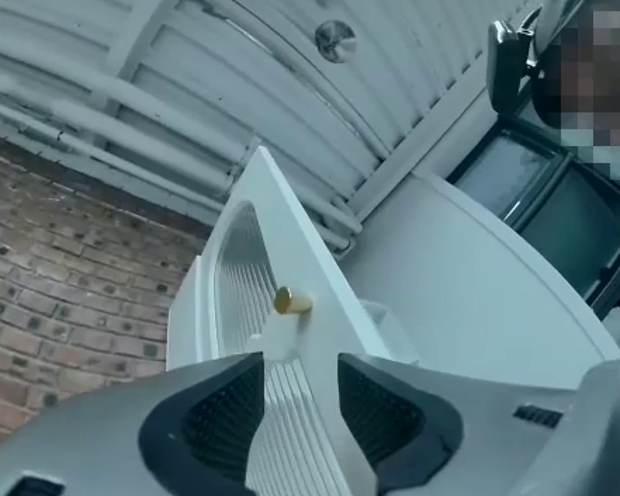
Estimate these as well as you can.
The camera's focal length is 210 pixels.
(1) So how far away from us is the knob seen at (293, 302) in this picture? Report lengths in meters. Format: JSON
Solution: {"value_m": 0.14}
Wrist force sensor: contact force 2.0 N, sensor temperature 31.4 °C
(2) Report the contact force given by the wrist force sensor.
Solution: The contact force is 2.0 N.
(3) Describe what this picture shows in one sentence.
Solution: A gripper's two dark-padded fingers are in front of a white cabinet door with a ribbed panel and a small gold-colored knob, with a brick wall and a pale ribbed ceiling behind it.
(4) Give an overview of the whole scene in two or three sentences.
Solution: The view is tilted, with a gripper's grey fingers and dark pads reaching in from the bottom toward a white door with a ribbed inset panel. A brick-patterned wall is on the left, and a pale ribbed ceiling with pipes is overhead. On the right are a smooth pale surface, dark-framed panes and a pixelated patch in the upper corner.
(5) From the camera, how far is the surface at (270, 85)? Report lengths in meters. Format: JSON
Solution: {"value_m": 1.06}
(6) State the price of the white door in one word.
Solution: Unknown
